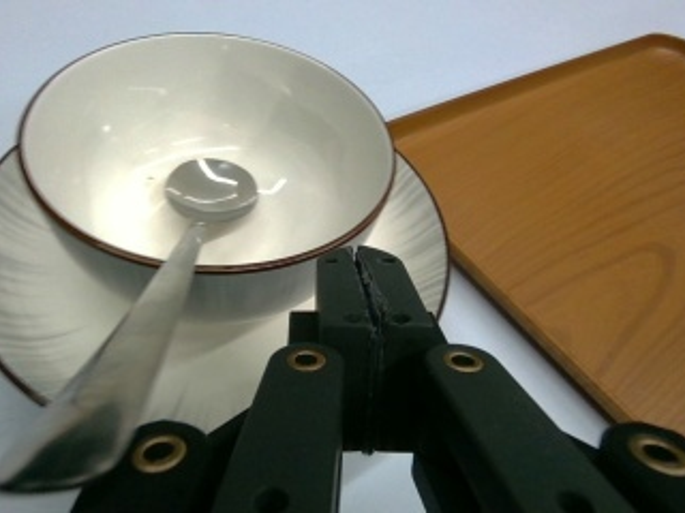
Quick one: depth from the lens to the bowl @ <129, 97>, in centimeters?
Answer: 16.8 cm
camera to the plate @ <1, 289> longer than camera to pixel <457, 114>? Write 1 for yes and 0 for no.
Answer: 0
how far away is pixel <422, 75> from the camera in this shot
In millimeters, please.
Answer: 339 mm
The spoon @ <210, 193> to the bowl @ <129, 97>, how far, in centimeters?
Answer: 4.6 cm
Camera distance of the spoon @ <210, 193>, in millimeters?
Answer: 176 mm
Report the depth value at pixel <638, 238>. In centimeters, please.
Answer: 26.5 cm
